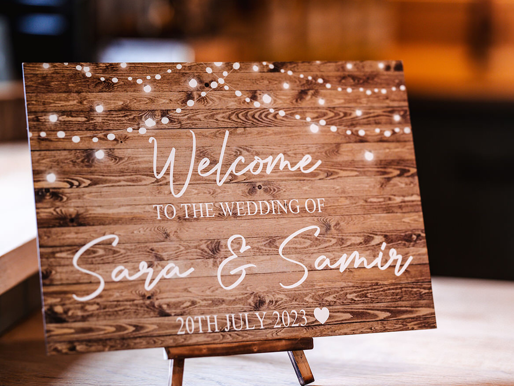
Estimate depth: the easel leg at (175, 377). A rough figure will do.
roughly 0.92 m
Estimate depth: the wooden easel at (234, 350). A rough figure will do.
roughly 0.91 m
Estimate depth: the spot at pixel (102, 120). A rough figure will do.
roughly 0.92 m
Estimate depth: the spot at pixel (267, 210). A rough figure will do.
roughly 0.94 m
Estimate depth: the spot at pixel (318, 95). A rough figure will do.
roughly 0.98 m
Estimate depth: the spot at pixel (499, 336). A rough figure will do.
roughly 1.09 m
